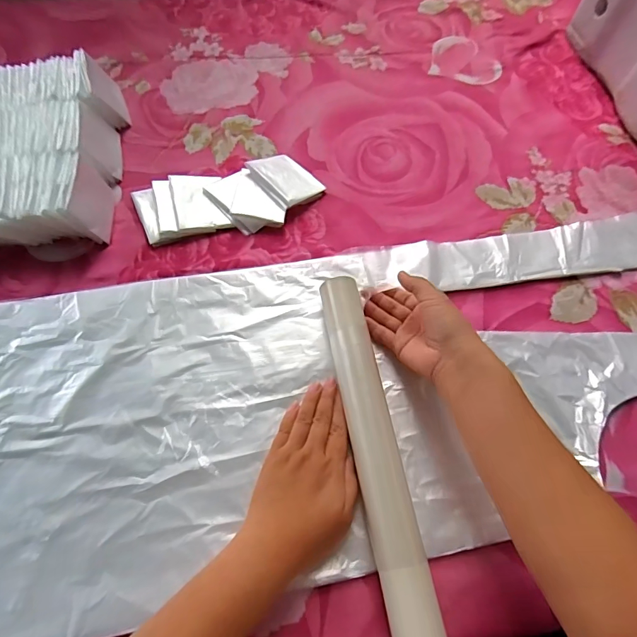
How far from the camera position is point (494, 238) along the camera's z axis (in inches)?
18.91

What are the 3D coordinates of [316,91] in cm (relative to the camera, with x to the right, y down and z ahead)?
(-0.3, -33.3, 59.3)

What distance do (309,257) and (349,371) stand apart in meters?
0.157

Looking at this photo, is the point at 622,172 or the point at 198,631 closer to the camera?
the point at 198,631

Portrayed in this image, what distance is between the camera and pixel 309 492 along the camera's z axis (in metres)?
0.325

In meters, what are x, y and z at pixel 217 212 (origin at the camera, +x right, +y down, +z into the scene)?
(-0.120, -0.126, 0.482)

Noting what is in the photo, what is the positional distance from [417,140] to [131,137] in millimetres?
383

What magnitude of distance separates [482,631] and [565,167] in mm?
542

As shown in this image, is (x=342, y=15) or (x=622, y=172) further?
(x=342, y=15)

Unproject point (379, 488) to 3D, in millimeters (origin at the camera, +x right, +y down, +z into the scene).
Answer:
(51, 140, 334)

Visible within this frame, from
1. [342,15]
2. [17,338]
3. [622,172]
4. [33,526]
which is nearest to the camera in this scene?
[33,526]

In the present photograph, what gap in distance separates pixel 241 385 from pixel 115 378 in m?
0.121

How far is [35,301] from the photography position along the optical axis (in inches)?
16.76

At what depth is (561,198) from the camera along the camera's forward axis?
1.705 ft

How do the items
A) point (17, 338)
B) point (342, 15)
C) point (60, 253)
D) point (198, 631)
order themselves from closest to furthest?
1. point (198, 631)
2. point (17, 338)
3. point (60, 253)
4. point (342, 15)

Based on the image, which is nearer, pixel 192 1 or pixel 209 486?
pixel 209 486

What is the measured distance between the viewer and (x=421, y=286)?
14.92 inches

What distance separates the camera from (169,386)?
386 millimetres

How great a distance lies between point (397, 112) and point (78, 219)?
439mm

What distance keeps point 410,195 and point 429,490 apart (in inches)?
13.74

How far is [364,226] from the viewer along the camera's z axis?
49.0 centimetres

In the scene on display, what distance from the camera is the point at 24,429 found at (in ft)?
1.202

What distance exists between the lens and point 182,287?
0.437m
